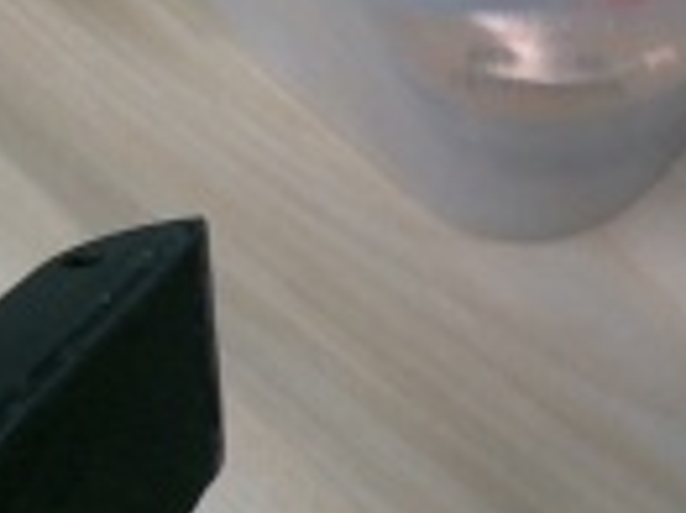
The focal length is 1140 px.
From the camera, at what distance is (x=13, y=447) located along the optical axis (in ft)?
0.234

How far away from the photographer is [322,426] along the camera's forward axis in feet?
0.670

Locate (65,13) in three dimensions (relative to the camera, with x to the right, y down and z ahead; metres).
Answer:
(-0.054, -0.049, 0.243)

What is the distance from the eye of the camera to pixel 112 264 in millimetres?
91

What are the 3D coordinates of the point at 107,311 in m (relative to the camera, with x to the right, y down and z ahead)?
(-0.015, 0.004, 0.083)

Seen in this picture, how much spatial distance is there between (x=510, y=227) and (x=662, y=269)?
0.095 feet

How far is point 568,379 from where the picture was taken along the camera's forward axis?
0.648 feet

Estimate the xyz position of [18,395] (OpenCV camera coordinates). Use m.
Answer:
(-0.018, 0.008, 0.074)

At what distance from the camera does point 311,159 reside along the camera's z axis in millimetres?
221

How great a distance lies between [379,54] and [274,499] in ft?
0.283

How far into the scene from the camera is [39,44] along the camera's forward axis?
0.242 m

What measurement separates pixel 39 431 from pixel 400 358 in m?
0.135

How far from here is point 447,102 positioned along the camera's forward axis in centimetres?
22.0

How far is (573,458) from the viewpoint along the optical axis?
193 millimetres

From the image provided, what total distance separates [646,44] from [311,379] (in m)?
0.090

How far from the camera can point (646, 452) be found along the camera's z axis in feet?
0.626

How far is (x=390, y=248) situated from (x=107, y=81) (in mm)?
67
